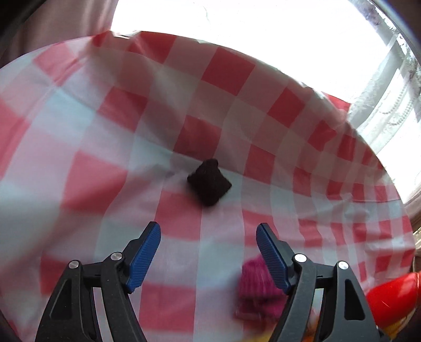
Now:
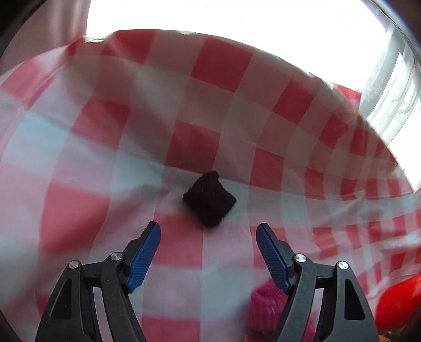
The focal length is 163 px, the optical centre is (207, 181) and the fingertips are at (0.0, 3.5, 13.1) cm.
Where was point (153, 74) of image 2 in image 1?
[170, 74]
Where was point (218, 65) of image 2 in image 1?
[225, 72]
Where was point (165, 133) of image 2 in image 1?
[176, 124]
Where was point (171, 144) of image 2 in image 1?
[180, 134]
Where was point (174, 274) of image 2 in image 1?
[174, 245]
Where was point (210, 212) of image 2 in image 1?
[210, 192]
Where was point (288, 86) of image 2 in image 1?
[282, 94]
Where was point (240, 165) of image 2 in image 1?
[237, 158]
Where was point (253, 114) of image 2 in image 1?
[251, 115]
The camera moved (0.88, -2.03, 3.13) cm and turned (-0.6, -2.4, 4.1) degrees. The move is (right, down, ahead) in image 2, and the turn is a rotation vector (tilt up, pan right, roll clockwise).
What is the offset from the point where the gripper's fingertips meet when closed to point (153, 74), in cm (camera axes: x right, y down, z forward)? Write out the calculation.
Same point in image 1: (170, 74)
Lens distortion: too large to triangulate
Estimated depth: about 14.1 cm
Right of the camera: about -5.9 cm
Down from the camera: about -11.5 cm
From the fingertips = (right, down, depth) - fingertips = (-5.9, -11.5, 14.1) - (0.0, 3.5, 13.1) = (-5.9, -15.0, 1.0) cm
Between the fingers? no
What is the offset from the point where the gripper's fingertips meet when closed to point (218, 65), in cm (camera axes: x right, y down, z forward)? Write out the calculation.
Same point in image 1: (225, 72)
Lens distortion: too large to triangulate
Estimated depth: about 14.7 cm
Right of the camera: about 1.2 cm
Down from the camera: about -12.9 cm
From the fingertips = (right, down, depth) - fingertips = (1.2, -12.9, 14.7) - (0.0, 3.5, 13.1) = (1.2, -16.4, 1.6) cm
Between the fingers? no
